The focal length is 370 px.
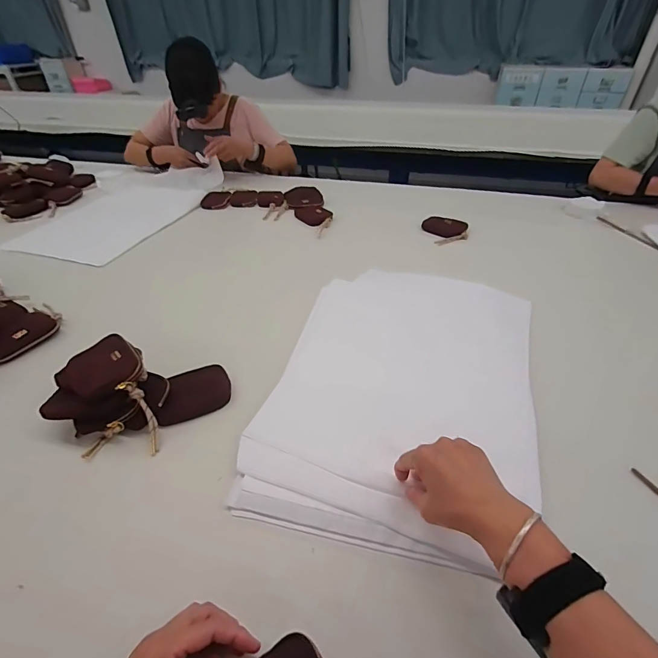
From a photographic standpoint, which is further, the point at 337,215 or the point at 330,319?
the point at 337,215

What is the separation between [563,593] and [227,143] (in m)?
1.428

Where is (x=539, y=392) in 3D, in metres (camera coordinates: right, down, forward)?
(0.361, 0.108, 0.635)

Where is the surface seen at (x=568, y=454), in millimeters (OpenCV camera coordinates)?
(370, 195, 573)

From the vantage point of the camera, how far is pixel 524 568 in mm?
284

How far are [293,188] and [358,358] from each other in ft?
2.877

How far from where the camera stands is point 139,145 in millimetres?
1454

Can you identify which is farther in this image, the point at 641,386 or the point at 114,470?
the point at 641,386

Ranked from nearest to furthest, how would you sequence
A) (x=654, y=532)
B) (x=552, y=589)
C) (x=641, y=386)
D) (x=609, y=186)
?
(x=552, y=589)
(x=654, y=532)
(x=641, y=386)
(x=609, y=186)

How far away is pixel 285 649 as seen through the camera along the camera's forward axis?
0.323 m

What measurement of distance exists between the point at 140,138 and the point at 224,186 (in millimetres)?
456

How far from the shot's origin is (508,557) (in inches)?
11.43

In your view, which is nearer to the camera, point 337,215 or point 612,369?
point 612,369

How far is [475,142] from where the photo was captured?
98.50 inches

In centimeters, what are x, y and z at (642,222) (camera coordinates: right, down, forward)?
(89.4, -30.4, 105.7)

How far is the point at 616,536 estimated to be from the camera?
1.602ft

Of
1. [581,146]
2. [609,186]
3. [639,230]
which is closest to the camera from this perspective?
[639,230]

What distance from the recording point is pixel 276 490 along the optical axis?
1.478 feet

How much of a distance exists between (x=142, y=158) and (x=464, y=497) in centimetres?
167.2

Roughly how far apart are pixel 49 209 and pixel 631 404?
60.76 inches

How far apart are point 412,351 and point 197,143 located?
4.397 ft

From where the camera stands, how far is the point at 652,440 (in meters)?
0.509

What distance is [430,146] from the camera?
8.188ft
